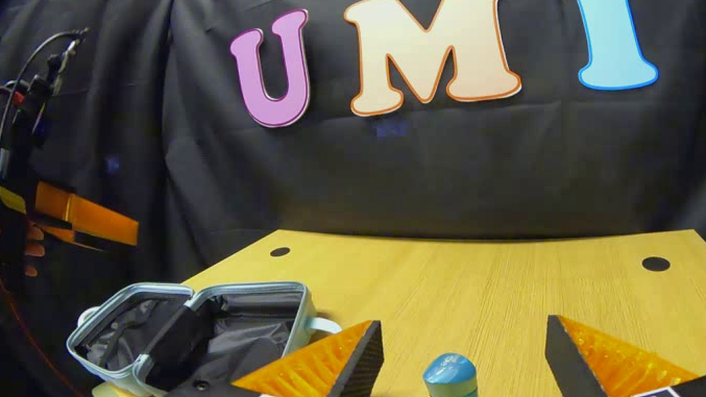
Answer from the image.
In this picture, how far from the camera is pixel (294, 19)? Report lengths in centimeters. Return JSON.
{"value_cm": 76.9}
Who is nearer to the camera, pixel (549, 379) or pixel (518, 57)? Return JSON.
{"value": "pixel (549, 379)"}
Is the separation between pixel (364, 63) and the camera under 51 cm? Return JSON.
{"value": false}
